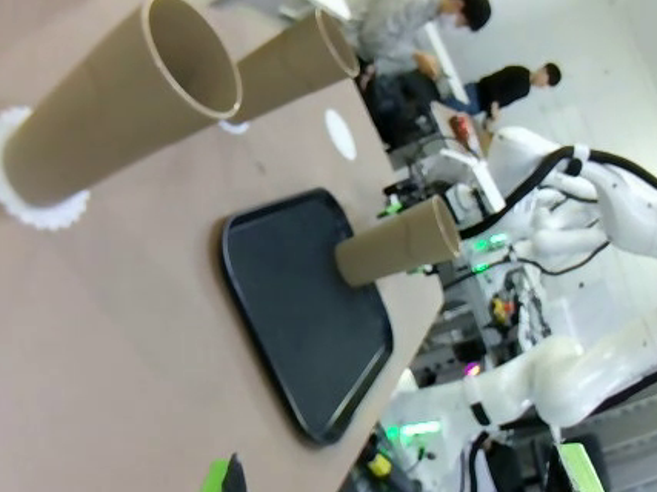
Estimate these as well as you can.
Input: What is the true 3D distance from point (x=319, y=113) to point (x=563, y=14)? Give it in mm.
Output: 4759 mm
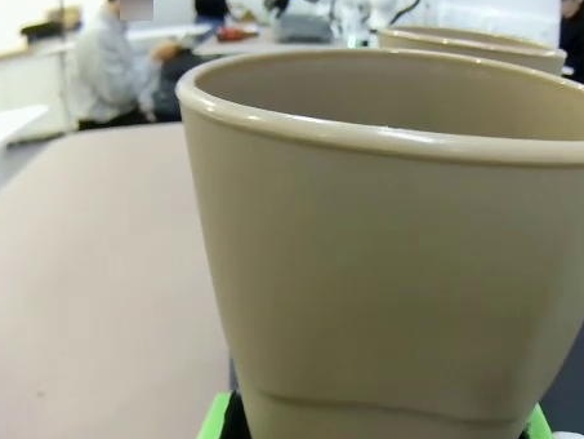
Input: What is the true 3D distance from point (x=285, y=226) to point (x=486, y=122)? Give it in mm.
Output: 70 mm
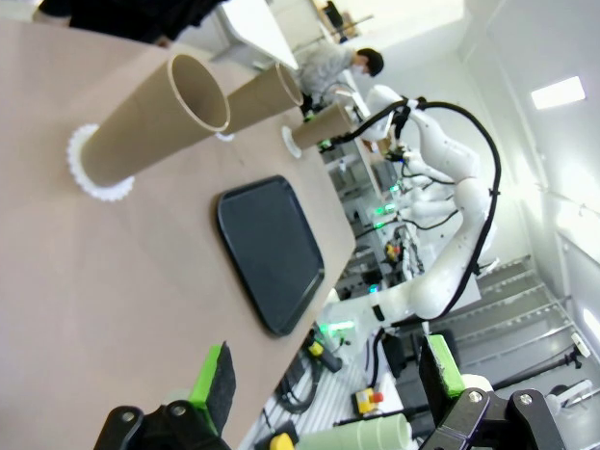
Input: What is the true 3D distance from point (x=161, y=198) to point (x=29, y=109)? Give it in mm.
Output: 210 mm
